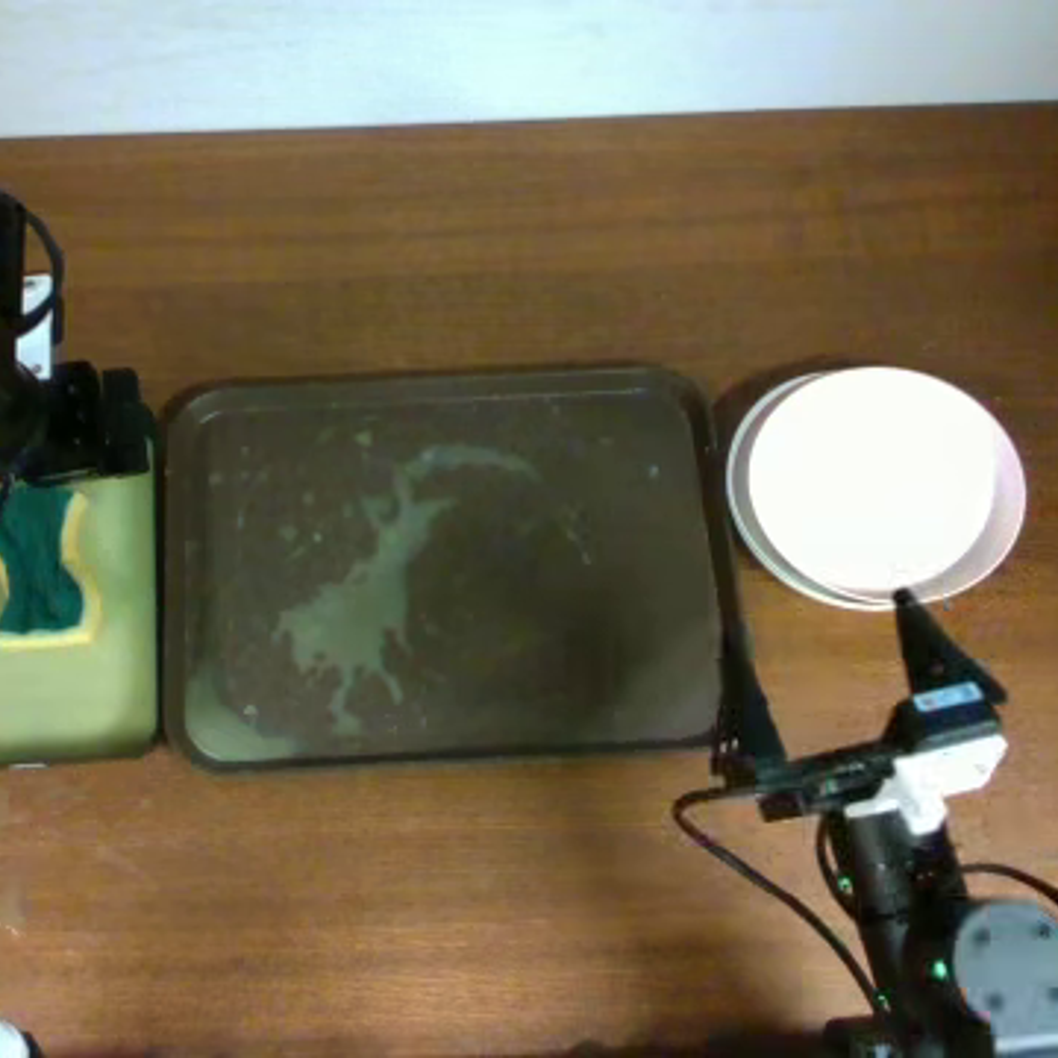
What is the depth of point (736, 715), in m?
0.713
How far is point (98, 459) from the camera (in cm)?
76.5
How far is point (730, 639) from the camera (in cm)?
70.4
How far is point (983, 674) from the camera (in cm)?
67.8
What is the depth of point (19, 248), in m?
0.698
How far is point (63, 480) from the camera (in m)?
0.778
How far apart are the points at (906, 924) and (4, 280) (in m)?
0.550
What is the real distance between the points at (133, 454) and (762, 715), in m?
0.380
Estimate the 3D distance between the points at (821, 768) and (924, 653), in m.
0.109
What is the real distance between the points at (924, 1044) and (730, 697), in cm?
18.7
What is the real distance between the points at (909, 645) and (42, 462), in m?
0.490
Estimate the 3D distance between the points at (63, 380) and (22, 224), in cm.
10.3
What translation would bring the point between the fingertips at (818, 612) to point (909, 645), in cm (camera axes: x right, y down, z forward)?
5.2, 1.8, 0.9
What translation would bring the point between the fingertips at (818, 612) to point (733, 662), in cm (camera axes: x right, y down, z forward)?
-4.9, 2.5, -1.3
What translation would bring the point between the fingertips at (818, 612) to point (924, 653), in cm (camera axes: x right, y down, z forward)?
5.9, 2.2, 0.6
